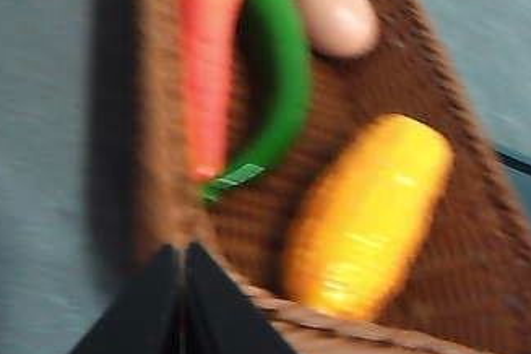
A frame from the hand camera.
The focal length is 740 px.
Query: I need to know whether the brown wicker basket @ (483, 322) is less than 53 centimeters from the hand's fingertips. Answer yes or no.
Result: yes
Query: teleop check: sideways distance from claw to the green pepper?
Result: 4.7 centimeters to the right
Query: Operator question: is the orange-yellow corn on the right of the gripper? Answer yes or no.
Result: yes
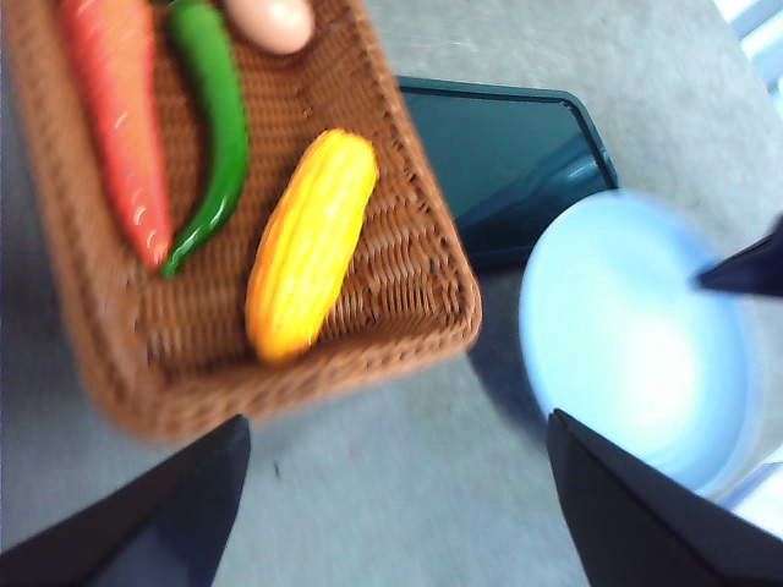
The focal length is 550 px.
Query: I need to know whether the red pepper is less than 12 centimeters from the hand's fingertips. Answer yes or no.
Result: no
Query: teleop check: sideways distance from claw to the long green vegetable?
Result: 11.2 centimeters to the left
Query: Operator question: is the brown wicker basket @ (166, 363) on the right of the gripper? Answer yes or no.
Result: no
